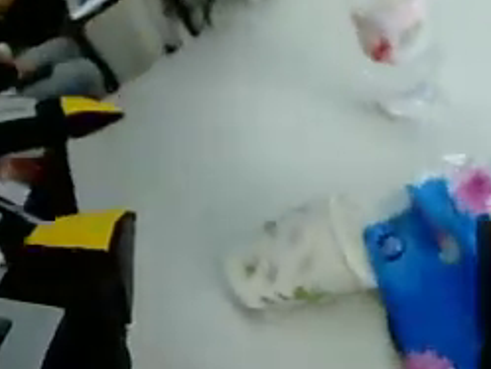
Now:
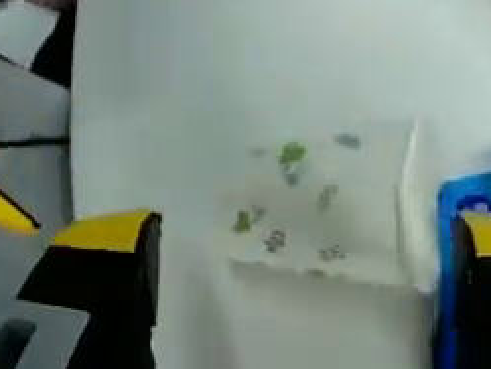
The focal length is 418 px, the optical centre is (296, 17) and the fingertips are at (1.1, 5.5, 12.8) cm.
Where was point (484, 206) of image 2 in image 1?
[393, 237]
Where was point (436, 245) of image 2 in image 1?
[370, 265]
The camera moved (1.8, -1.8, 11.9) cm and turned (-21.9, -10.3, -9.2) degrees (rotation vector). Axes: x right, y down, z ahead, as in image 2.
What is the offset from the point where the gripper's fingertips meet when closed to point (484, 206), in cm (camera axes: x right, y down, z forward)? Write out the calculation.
Match in image 1: (393, 237)
Lens distortion: too large to triangulate
Depth ~ 13.5 cm
Right of the camera ~ 7.1 cm
Down from the camera ~ 7.1 cm
Offset = (right, down, depth) - fingertips = (7.1, 7.1, 13.5) - (1.1, 5.5, 12.8) = (6.0, 1.6, 0.7) cm
Between the fingers? no
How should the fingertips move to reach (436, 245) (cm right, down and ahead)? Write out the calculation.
Match in image 1: (370, 265)
Lens distortion: too large to triangulate
Depth ~ 13.4 cm
Right of the camera ~ 5.3 cm
Down from the camera ~ 8.6 cm
Offset = (right, down, depth) - fingertips = (5.3, 8.6, 13.4) - (1.1, 5.5, 12.8) = (4.2, 3.1, 0.6) cm
Between the fingers? no
